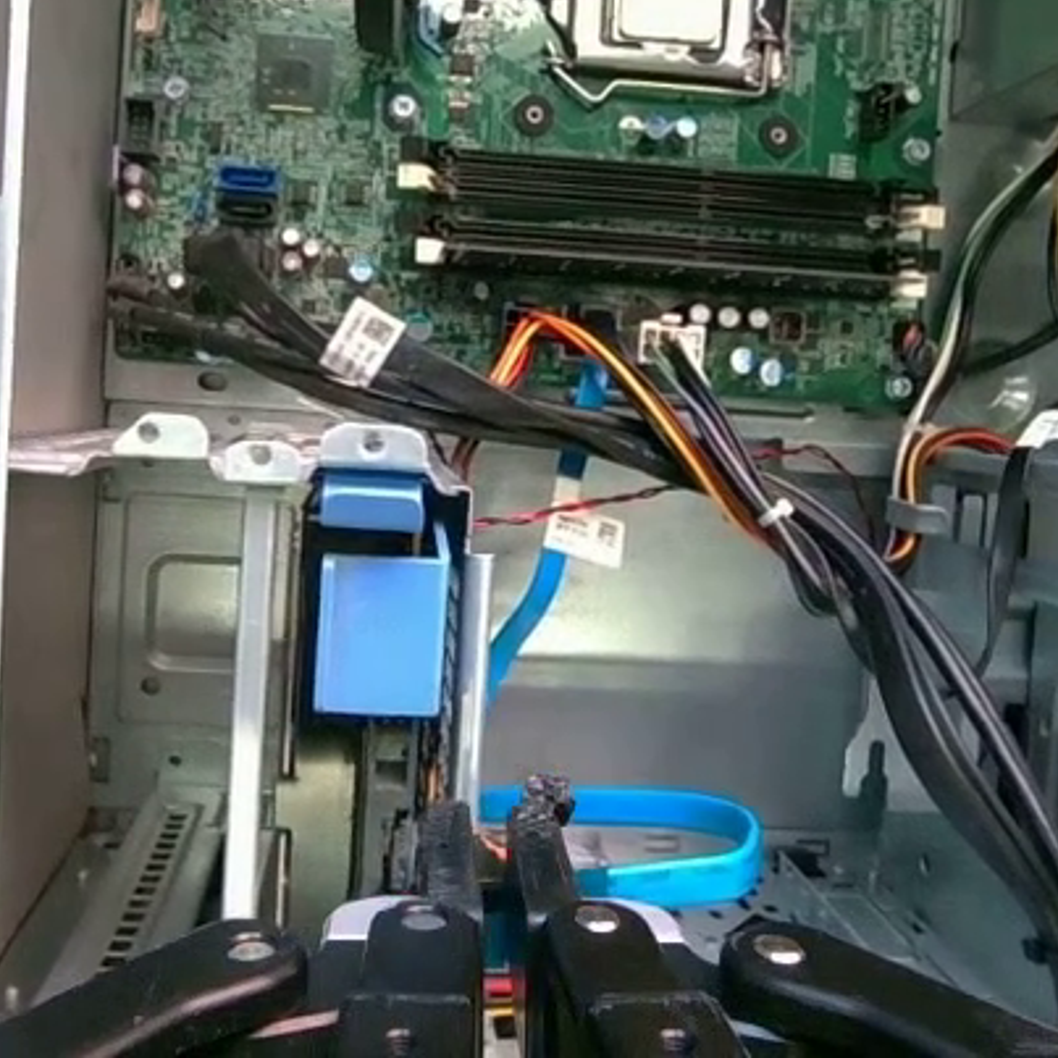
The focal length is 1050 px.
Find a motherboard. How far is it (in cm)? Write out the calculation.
Location: (489, 59)
Edges: (124, 66), (942, 105)
Apparent size = √((942 - 124)² + (105 - 66)²) = 819 px
Actual size ≈ 24.5 cm
Depth = focal length · actual size / apparent size = 1050 · 24.5 / 819 = 31.4 cm
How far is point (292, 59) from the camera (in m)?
0.301
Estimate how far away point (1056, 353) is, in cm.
32.6
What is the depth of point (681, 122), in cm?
30.4
